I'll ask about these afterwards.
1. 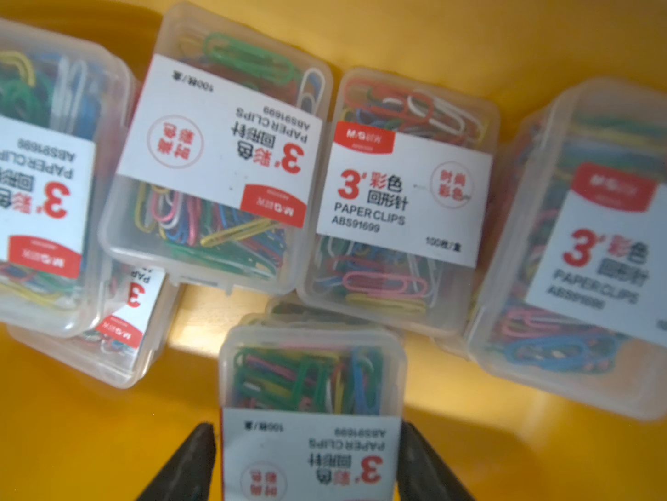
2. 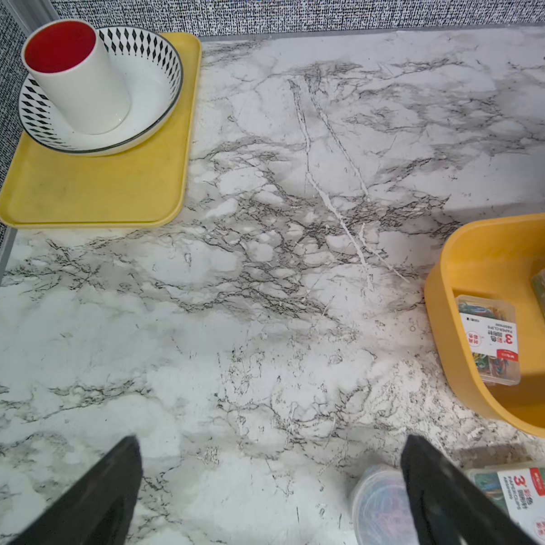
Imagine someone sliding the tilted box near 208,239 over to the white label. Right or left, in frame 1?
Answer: right
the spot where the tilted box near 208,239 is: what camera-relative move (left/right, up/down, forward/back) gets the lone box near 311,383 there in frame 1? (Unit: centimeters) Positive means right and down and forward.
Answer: -2.9, -3.5, +0.7
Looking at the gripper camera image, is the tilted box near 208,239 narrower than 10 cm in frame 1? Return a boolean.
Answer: true
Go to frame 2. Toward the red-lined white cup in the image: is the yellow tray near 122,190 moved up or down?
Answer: up
